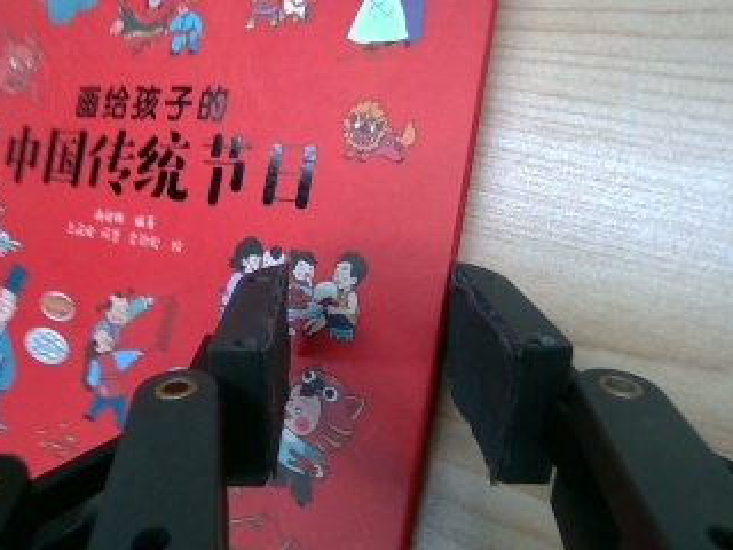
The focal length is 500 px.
Query: Which is more close to camera, the spot at pixel <62, 409> or the spot at pixel <360, 429>?
Result: spot at pixel <360, 429>
Query: Please identify which of the spot at pixel <461, 509> and the spot at pixel <92, 53> is nearest the camera.
Result: spot at pixel <461, 509>
Query: the camera and the spot at pixel <429, 30> more than 60 mm apart?
Result: yep
Query: I want to know how far the spot at pixel <241, 448> is from the spot at pixel <62, 409>. Report lengths in millimetres. Number only.
Result: 91
Query: How long would a straight line from the spot at pixel <576, 498> to the spot at pixel <461, 509> be? Report lengths in millimetres. Number only.
Result: 51
Query: Guess how far the spot at pixel <576, 498> is from the lens. Report lengths in millimetres. Number only.
Result: 67
Query: What's the distance from my viewpoint to the spot at pixel <241, 448>? Report lengths in millimetres. Number only.
Result: 71
